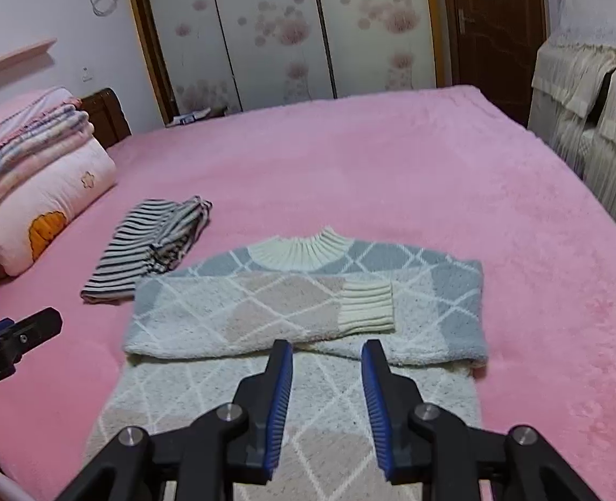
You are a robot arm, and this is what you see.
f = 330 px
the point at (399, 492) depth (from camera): 8.7in.
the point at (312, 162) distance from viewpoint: 33.4in.
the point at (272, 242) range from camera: 22.0in.
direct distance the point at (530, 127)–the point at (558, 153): 19.1in.
